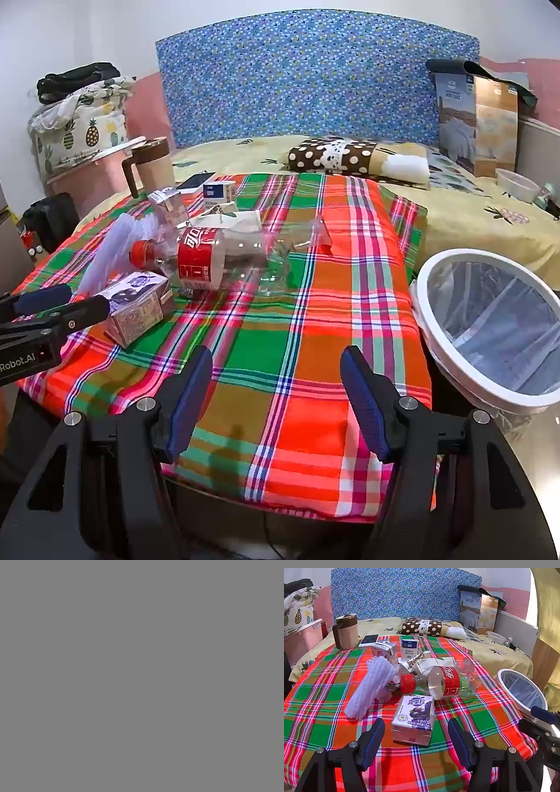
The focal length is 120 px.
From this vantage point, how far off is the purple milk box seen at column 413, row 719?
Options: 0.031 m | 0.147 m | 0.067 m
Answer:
0.147 m
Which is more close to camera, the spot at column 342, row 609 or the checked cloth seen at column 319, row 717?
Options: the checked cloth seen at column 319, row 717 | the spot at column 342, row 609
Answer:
the checked cloth seen at column 319, row 717
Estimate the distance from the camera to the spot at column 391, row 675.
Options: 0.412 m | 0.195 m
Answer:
0.195 m
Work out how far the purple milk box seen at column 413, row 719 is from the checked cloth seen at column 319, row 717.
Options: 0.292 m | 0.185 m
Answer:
0.185 m
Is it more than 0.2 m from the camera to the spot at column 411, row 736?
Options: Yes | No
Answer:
No
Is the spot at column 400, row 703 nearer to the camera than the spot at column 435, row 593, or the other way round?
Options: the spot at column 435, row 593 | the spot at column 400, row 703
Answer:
the spot at column 400, row 703
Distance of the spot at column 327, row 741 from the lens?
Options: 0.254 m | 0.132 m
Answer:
0.132 m
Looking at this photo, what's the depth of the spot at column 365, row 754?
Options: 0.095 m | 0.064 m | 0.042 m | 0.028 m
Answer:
0.064 m
